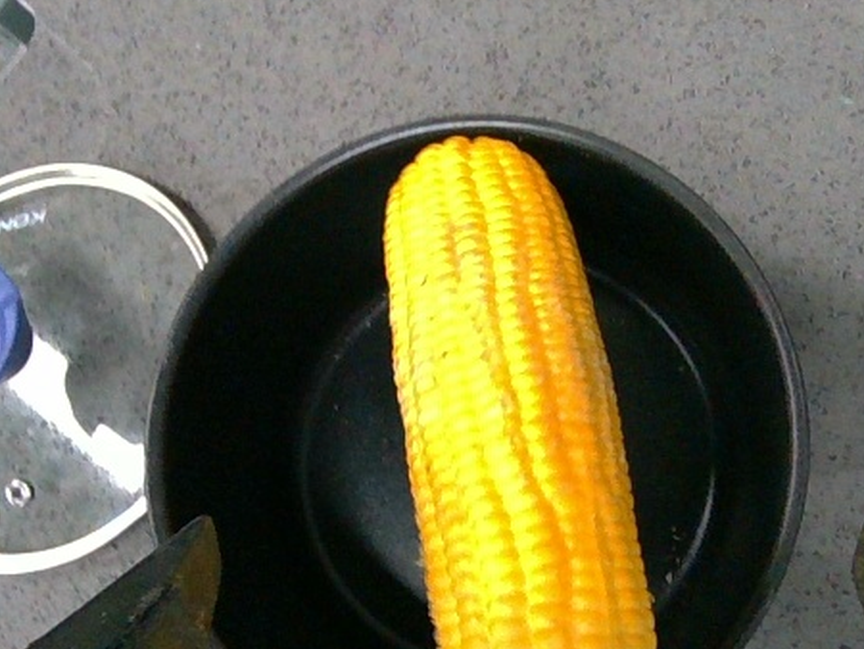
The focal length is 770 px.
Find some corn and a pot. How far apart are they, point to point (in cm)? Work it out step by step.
Corn: at (540, 603), depth ≈ 14.6 cm
Pot: at (275, 427), depth ≈ 26.9 cm
Difference in the image plane ≈ 8.3 cm
Depth difference = 26.9 − 14.6 = 12.3 cm
Total distance = √(difference in the image plane² + depth difference²) = √(8.3² + 12.3²) = 14.8 cm
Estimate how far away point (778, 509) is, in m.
0.180
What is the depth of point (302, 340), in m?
0.269
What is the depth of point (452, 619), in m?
0.154
